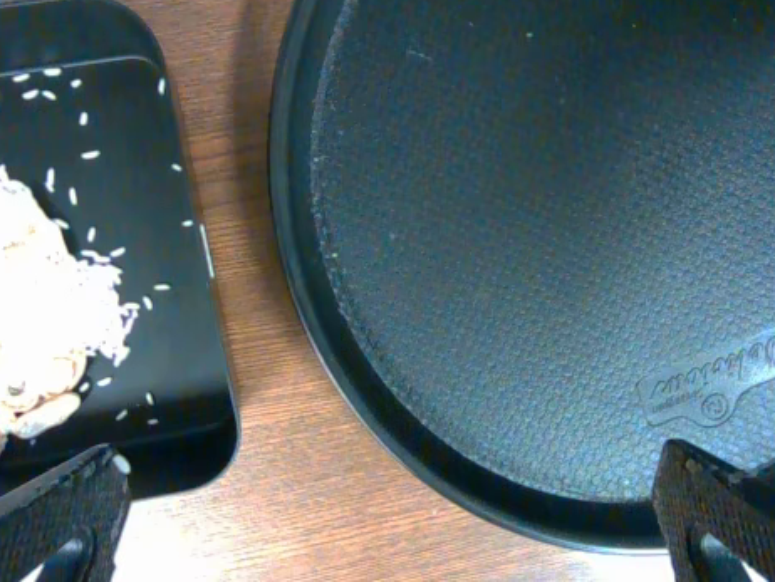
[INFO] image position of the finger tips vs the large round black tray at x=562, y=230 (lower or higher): lower
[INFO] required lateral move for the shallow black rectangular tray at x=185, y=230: left
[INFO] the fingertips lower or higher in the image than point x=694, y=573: higher
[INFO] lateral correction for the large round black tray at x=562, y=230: right
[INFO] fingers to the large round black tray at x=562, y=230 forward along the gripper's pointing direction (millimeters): 169
